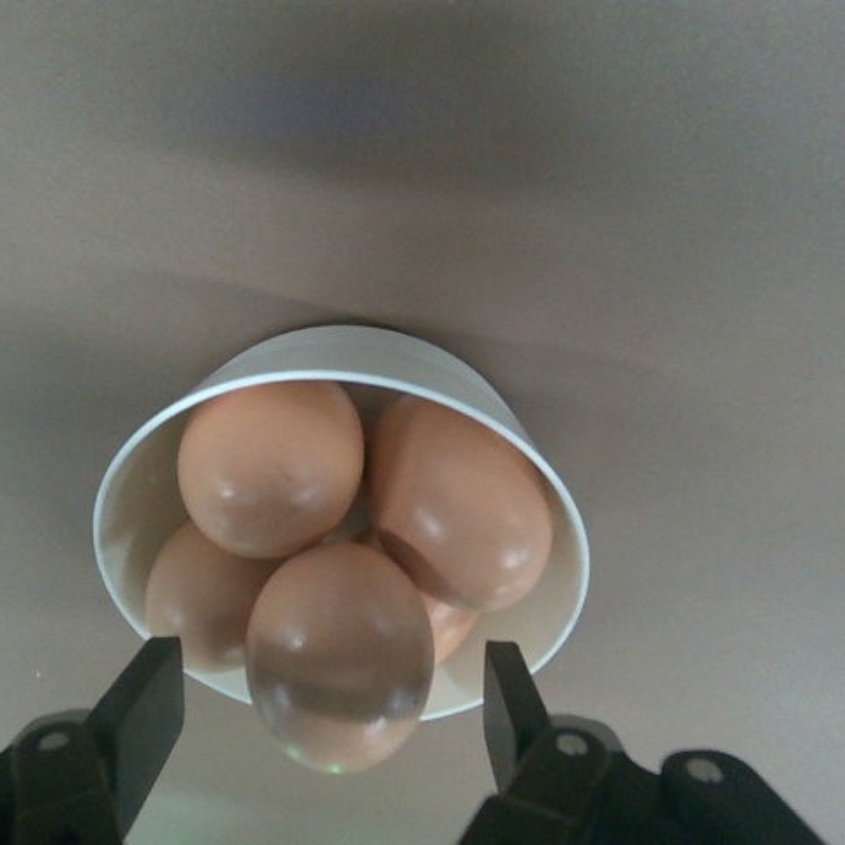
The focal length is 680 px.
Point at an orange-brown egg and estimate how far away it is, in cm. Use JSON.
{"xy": [458, 500], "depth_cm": 15.0}
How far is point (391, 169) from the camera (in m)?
0.154
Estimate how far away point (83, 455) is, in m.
0.207
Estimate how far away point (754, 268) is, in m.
0.162
